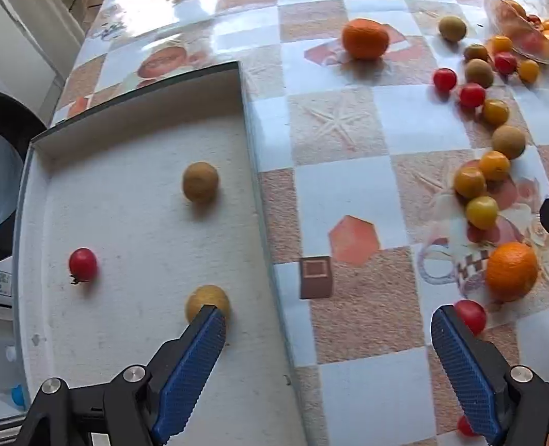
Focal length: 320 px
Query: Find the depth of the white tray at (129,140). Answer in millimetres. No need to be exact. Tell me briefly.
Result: Roughly 241 mm.
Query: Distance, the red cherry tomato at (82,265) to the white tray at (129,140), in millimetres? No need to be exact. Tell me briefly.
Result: The distance is about 108 mm.
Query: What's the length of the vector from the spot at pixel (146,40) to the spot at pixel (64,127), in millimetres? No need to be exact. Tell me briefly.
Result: 135 mm
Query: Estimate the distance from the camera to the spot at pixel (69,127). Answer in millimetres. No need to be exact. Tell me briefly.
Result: Estimated at 228 mm.
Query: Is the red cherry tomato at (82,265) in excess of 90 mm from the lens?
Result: Yes.
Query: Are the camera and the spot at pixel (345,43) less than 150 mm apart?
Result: No.
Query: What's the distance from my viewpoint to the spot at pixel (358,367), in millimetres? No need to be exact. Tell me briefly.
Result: The depth is 169 mm.
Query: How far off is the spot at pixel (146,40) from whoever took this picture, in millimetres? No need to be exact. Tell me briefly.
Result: It's roughly 288 mm from the lens.
